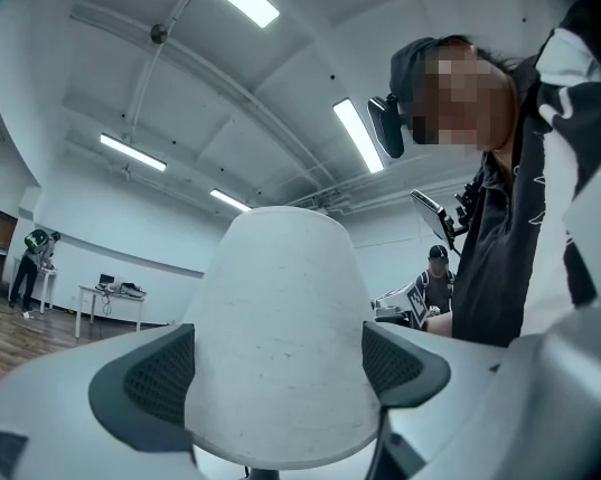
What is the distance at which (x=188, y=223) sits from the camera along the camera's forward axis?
3.687 metres

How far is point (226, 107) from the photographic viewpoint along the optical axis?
1.865 metres

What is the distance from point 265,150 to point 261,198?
4.808 ft

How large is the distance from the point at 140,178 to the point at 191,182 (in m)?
1.210

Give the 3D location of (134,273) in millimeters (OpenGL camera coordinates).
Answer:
(-3490, -724, -2581)

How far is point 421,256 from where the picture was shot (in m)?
2.738

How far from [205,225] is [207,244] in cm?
51.8

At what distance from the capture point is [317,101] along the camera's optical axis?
2.111m

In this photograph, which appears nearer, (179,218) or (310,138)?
(310,138)

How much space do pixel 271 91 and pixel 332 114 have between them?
100.2 cm

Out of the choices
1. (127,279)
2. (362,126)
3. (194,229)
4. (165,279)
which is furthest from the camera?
(194,229)

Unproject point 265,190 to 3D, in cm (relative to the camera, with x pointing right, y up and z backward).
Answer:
(-82.8, 120.3, -395.1)

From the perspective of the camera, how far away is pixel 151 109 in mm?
1692

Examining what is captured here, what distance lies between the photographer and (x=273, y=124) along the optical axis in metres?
2.390

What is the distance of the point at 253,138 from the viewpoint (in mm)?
2592

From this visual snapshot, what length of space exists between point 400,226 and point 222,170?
12.591ft

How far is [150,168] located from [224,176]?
5.389 feet

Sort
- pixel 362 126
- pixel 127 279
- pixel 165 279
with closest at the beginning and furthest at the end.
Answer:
pixel 362 126
pixel 127 279
pixel 165 279

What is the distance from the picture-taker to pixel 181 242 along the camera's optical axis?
3.503m

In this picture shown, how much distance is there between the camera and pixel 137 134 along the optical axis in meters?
1.881

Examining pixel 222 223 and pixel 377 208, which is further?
pixel 222 223

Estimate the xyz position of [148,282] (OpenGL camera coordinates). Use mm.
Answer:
(-3308, -947, -2794)

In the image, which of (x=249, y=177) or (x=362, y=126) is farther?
(x=249, y=177)
